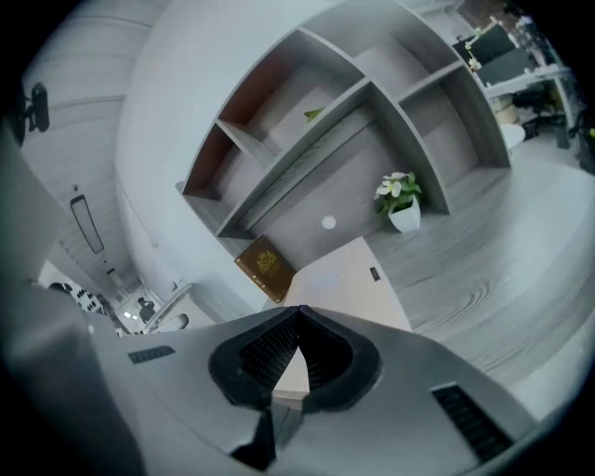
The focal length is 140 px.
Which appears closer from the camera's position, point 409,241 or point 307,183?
point 409,241

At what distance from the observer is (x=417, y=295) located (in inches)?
6.92

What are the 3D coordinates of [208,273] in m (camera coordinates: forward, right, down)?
(0.877, -0.625, 0.255)

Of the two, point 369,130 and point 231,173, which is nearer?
point 369,130

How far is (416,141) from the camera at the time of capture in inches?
7.73

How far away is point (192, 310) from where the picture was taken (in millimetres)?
731

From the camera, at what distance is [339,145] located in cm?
33.3

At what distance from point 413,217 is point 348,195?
0.629 feet

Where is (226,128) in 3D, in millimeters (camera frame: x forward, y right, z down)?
(278, -178, -272)

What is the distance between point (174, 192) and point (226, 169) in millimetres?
463

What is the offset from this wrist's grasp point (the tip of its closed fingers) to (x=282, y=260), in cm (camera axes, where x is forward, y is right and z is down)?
(45.6, -5.6, 4.1)

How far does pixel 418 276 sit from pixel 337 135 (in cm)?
38.0

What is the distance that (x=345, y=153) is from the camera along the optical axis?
1.140ft

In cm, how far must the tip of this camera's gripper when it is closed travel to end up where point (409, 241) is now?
31.7

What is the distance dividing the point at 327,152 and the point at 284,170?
0.441 ft

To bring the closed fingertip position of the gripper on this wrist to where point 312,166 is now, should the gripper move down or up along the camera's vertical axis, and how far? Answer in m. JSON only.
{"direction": "up", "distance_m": 0.258}

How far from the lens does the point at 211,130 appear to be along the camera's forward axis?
29.1 centimetres

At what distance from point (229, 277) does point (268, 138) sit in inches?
30.64

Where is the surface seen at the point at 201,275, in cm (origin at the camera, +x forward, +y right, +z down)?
(93.3, -73.6, 29.1)

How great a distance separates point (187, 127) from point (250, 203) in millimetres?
509

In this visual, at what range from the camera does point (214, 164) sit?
432 millimetres

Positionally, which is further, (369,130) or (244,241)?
(244,241)

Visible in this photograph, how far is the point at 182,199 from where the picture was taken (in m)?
0.631

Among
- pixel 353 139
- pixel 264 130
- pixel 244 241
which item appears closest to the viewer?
pixel 353 139

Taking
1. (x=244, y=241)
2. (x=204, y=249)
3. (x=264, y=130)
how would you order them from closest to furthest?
(x=264, y=130) < (x=244, y=241) < (x=204, y=249)

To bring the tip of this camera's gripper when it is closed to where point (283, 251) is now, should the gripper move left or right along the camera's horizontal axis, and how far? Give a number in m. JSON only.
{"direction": "left", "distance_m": 0.053}

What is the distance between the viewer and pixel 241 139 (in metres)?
0.301
